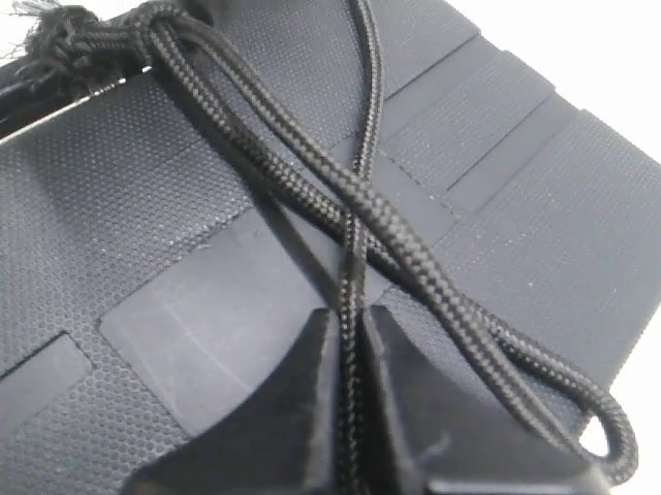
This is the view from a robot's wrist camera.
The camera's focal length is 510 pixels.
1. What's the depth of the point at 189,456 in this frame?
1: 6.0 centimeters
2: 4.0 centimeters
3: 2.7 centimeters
1
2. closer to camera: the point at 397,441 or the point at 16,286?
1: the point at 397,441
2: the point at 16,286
1
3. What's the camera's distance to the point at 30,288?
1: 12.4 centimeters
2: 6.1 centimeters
1
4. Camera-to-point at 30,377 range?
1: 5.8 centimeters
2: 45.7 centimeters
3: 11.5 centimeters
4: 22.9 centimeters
3
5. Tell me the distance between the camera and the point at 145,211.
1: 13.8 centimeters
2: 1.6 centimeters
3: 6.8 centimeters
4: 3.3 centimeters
1
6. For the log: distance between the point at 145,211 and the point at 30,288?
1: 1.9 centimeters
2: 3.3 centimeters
2
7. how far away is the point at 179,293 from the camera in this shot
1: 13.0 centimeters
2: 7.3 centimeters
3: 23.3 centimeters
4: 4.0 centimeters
1
